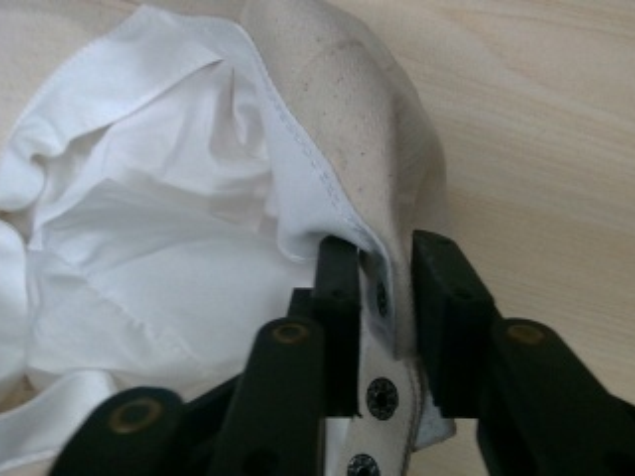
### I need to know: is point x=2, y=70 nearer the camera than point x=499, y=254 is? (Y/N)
N

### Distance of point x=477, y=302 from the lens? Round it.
7 cm

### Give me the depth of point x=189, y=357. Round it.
20 cm

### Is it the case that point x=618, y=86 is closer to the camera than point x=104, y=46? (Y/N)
Y

